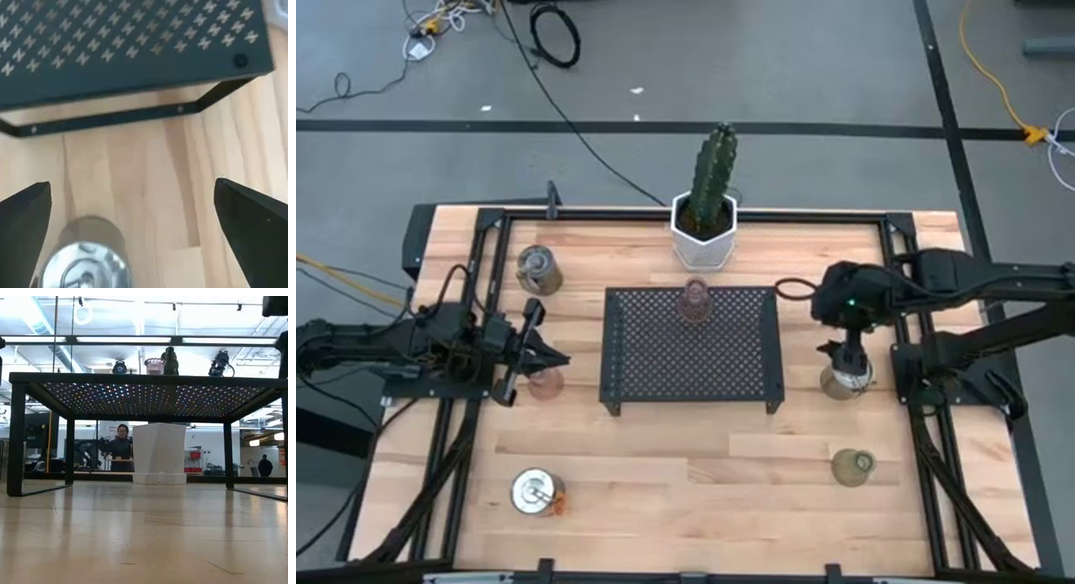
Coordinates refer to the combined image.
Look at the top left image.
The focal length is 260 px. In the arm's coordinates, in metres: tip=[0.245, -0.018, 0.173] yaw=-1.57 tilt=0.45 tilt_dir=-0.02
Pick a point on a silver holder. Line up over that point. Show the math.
Silver holder: at (89, 257)
Where the gripper would land: (117, 176)
Gap right in the picture ~ -0.025 m
Gap up in the picture ~ -0.060 m
Picture right, in the arm's axes = (cos(yaw), sin(yaw)) = (cos(-1.57), sin(-1.57)) = (0.001, -1.000)
Picture up, in the arm's axes = (-sin(yaw), cos(yaw)) = (1.000, 0.001)
Move = gap right * picture right + gap up * picture up = -0.025 * (0.001, -1.000) + (-0.060) * (1.000, 0.001) = (-0.060, 0.025) m
New position = tip + move = (0.245, -0.018) + (-0.060, 0.025) = (0.185, 0.007) m
Length of the move = sqrt((-0.060)**2 + 0.025**2) = 0.065 m
Already lined up (within 0.02 m)? 0.065 >= 0.02, so no
